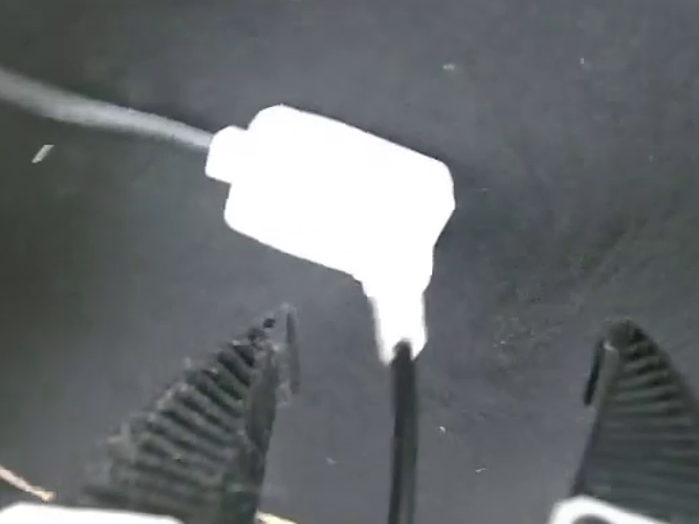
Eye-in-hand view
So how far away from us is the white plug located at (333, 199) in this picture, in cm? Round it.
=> about 15 cm
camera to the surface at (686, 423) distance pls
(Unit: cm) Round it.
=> about 9 cm
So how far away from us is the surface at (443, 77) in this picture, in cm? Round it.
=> about 15 cm
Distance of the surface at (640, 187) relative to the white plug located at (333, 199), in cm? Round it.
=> about 8 cm
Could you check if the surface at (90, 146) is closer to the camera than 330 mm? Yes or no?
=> yes
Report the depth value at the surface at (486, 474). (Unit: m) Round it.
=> about 0.21 m
